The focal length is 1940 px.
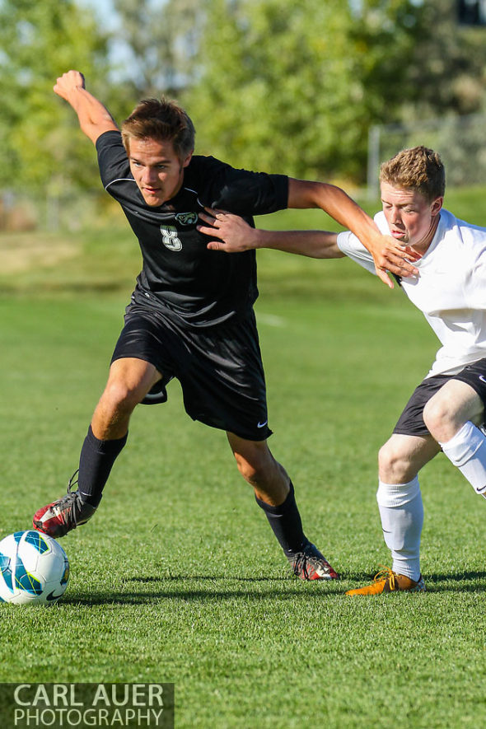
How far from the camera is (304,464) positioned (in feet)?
51.9

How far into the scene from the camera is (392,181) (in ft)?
27.2

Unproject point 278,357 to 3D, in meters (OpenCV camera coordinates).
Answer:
(0.56, -0.12, 30.20)

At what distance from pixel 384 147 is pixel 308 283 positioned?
10960 millimetres

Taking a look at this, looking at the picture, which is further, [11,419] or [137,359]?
[11,419]

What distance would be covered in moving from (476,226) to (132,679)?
3.08 m

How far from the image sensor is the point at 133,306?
9930mm

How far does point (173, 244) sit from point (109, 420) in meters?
0.94

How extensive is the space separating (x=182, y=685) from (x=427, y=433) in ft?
8.25

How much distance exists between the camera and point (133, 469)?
1541 centimetres

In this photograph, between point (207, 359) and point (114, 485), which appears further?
point (114, 485)

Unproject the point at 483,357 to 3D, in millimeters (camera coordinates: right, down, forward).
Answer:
(1071, -33, 8633)

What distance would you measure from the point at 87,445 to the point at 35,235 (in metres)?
65.7

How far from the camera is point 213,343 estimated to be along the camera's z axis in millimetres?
9461

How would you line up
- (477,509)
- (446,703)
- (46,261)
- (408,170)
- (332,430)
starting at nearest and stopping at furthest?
1. (446,703)
2. (408,170)
3. (477,509)
4. (332,430)
5. (46,261)

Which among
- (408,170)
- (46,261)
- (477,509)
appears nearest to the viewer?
(408,170)

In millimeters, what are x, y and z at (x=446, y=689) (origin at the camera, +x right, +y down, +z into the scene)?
(691, 1100, 6562)

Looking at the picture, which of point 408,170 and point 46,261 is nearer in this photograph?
point 408,170

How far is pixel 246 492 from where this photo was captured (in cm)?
1396

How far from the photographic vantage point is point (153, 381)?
9.05 meters

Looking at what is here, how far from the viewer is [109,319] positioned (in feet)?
142

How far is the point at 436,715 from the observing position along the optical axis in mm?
6145

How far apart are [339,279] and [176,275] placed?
52.5 m
